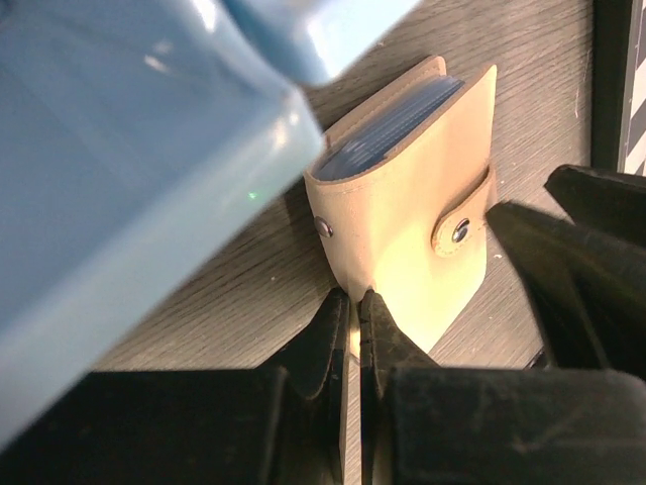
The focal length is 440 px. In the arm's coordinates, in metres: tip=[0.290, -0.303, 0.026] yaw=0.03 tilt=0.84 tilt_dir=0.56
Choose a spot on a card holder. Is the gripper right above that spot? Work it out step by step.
Card holder: pixel (399, 212)
Going straight down, the gripper lands at: (328, 284)
Gap right in the image ≈ 0.006 m
Gap up in the image ≈ 0.035 m
Image right, in the arm's axes = (cos(yaw), sin(yaw)) = (cos(0.03), sin(0.03)) = (1.000, 0.030)
Image up, in the arm's axes = (-sin(yaw), cos(yaw)) = (-0.030, 1.000)
Move = gap right × image right + gap up × image up = 0.006 × (1.000, 0.030) + 0.035 × (-0.030, 1.000) = (0.005, 0.035) m
Target = tip + move = (0.290, -0.303) + (0.005, 0.035) = (0.295, -0.268) m
Length of the move = √(0.005² + 0.035²) = 0.035 m
Lined up (within 0.02 m)? 0.035 ≥ 0.02, so no
